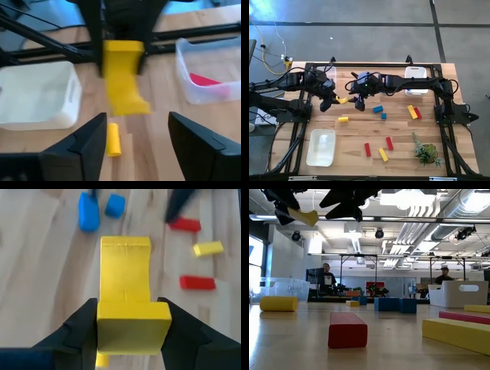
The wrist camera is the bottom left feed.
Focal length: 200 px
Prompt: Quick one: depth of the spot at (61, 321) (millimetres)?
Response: About 311 mm from the camera.

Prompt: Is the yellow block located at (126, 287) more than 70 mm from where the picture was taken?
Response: Yes

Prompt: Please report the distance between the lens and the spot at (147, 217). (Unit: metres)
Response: The spot at (147, 217) sits about 0.440 m away.

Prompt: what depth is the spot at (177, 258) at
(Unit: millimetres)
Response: Roughly 436 mm.

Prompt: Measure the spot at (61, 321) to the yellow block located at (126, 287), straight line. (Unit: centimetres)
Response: 23.1 cm

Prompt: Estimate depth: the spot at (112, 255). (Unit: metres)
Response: Looks like 0.118 m.

